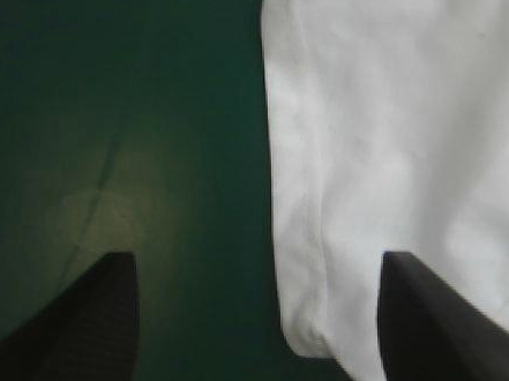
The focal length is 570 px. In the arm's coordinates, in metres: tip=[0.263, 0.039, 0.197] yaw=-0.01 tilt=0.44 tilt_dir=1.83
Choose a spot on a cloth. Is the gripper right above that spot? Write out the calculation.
Cloth: at (448, 30)
Spot straight below the gripper: (296, 233)
Error right in the image ~ 0.065 m
Error up in the image ~ 0.083 m
Image right, in the arm's axes = (cos(yaw), sin(yaw)) = (cos(-0.01), sin(-0.01)) = (1.000, -0.010)
Image up, in the arm's axes = (-sin(yaw), cos(yaw)) = (0.010, 1.000)
Move = error right * image right + error up * image up = 0.065 * (1.000, -0.010) + 0.083 * (0.010, 1.000) = (0.066, 0.082) m
Goal = tip + move = (0.263, 0.039) + (0.066, 0.082) = (0.329, 0.121) m
Distance to move = sqrt(0.066**2 + 0.082**2) = 0.105 m
Lined up (within 0.02 m)? 0.105 >= 0.02, so no
